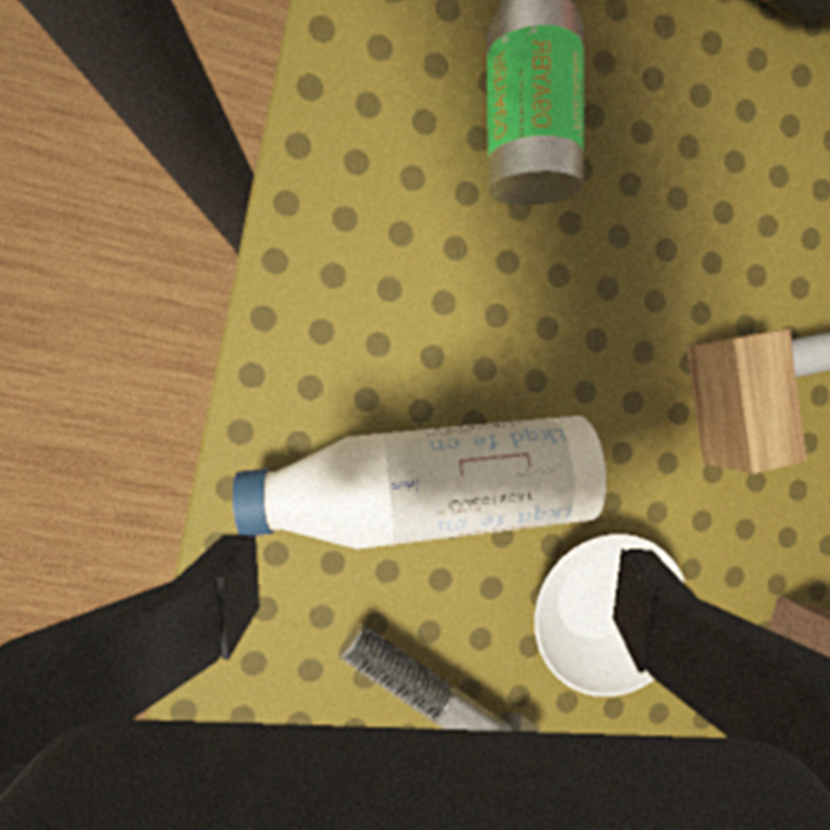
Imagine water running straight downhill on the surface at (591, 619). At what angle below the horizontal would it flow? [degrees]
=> Around 0 deg.
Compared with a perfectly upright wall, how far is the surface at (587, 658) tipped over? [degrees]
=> Around 45 deg.
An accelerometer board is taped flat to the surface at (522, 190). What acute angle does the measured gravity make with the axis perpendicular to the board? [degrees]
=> Around 90 deg.
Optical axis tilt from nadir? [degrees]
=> Around 6 deg.
